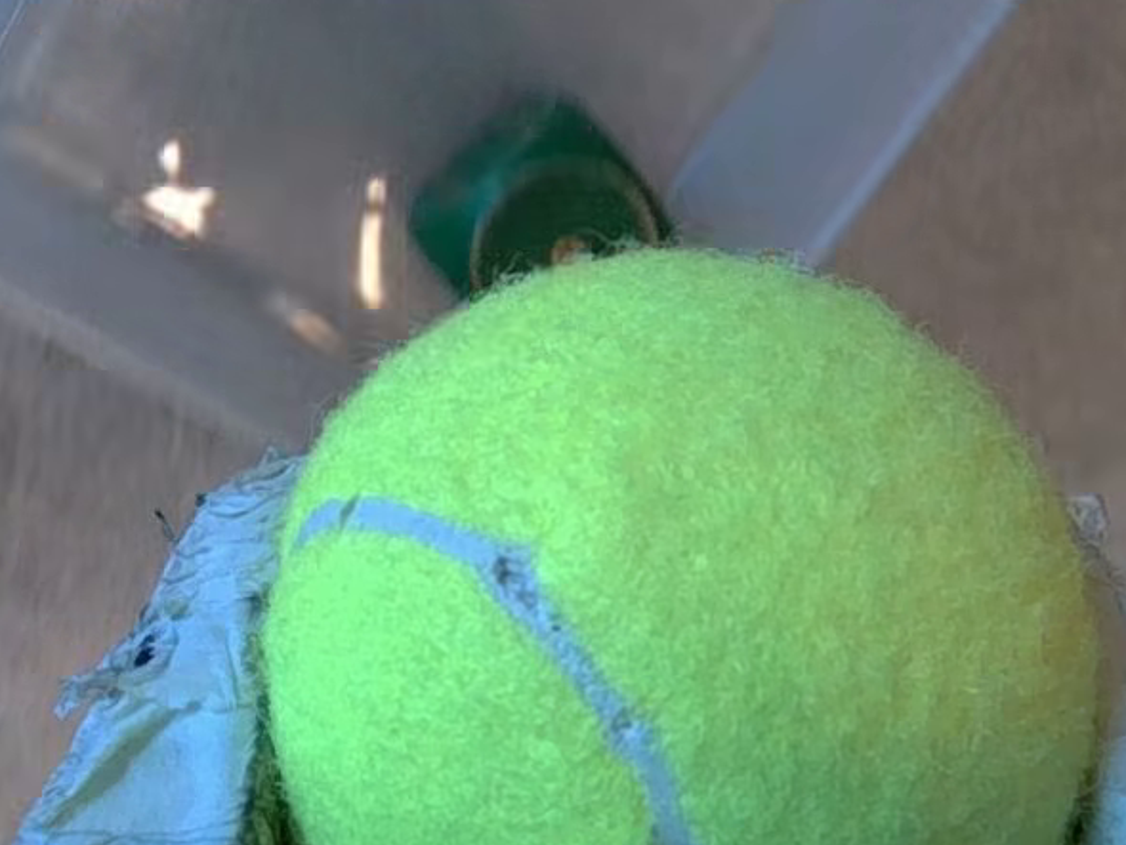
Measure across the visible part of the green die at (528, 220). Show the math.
Actual span ≈ 4.9 cm
Edges: (447, 283), (621, 148)
Span in the image = √((621 − 447)² + (283 − 148)²) = 220 px
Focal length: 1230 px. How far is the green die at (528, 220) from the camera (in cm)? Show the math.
Distance = focal length × actual span / span in the image = 1230 × 4.9 / 220 = 27.4 cm
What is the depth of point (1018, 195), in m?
0.35
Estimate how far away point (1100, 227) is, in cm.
36.4
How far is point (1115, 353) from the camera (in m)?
0.38
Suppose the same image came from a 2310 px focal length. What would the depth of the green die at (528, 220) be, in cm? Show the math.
Distance = focal length × actual span / span in the image = 2310 × 4.9 / 220 = 51.5 cm
